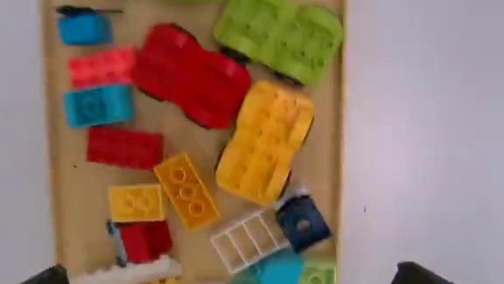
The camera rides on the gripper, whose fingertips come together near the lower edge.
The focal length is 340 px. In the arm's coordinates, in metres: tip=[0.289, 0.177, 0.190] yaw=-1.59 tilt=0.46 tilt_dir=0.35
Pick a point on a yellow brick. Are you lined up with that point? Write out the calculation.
Yellow brick: pixel (192, 199)
Going straight down, the gripper lands at: (273, 194)
Error right in the image ≈ -0.071 m
Error up in the image ≈ -0.006 m
Image right, in the arm's axes = (cos(yaw), sin(yaw)) = (cos(-1.59), sin(-1.59)) = (-0.019, -1.000)
Image up, in the arm's axes = (-sin(yaw), cos(yaw)) = (1.000, -0.019)
Move = error right · image right + error up · image up = -0.071 · (-0.019, -1.000) + (-0.006) · (1.000, -0.019) = (-0.005, 0.071) m
Target = tip + move = (0.289, 0.177) + (-0.005, 0.071) = (0.284, 0.248) m
Length of the move = √((-0.005)² + 0.071²) = 0.071 m
Lined up (within 0.02 m)? 0.071 ≥ 0.02, so no
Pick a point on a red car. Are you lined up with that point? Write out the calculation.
Red car: pixel (187, 75)
Going straight down, the gripper lands at: (273, 194)
Error right in the image ≈ -0.070 m
Error up in the image ≈ 0.099 m
Image right, in the arm's axes = (cos(yaw), sin(yaw)) = (cos(-1.59), sin(-1.59)) = (-0.019, -1.000)
Image up, in the arm's axes = (-sin(yaw), cos(yaw)) = (1.000, -0.019)
Move = error right · image right + error up · image up = -0.070 · (-0.019, -1.000) + 0.099 · (1.000, -0.019) = (0.100, 0.068) m
Target = tip + move = (0.289, 0.177) + (0.100, 0.068) = (0.389, 0.245) m
Length of the move = √(0.100² + 0.068²) = 0.121 m
Lined up (within 0.02 m)? 0.121 ≥ 0.02, so no
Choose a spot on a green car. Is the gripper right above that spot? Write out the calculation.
Green car: pixel (295, 39)
Going straight down, the gripper lands at: (273, 194)
Error right in the image ≈ 0.019 m
Error up in the image ≈ 0.124 m
Image right, in the arm's axes = (cos(yaw), sin(yaw)) = (cos(-1.59), sin(-1.59)) = (-0.019, -1.000)
Image up, in the arm's axes = (-sin(yaw), cos(yaw)) = (1.000, -0.019)
Move = error right · image right + error up · image up = 0.019 · (-0.019, -1.000) + 0.124 · (1.000, -0.019) = (0.124, -0.021) m
Target = tip + move = (0.289, 0.177) + (0.124, -0.021) = (0.413, 0.156) m
Length of the move = √(0.124² + (-0.021)²) = 0.126 m
Lined up (within 0.02 m)? 0.126 ≥ 0.02, so no
